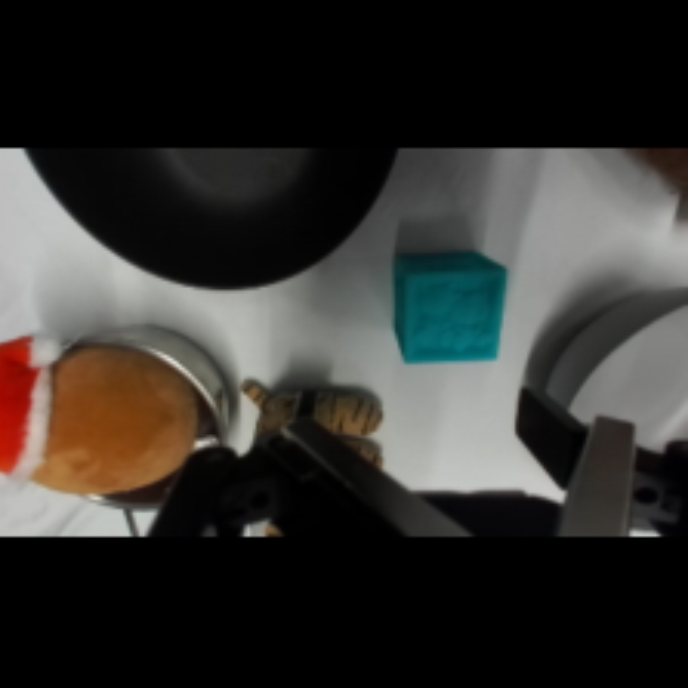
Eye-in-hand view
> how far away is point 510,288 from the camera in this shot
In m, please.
0.255m.
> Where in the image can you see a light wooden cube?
No light wooden cube in this image.
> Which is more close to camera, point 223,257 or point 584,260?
Point 223,257.
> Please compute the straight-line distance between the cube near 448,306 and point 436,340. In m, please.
0.021m.
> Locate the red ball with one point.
Red ball not found.
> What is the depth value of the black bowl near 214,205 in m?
0.230m.
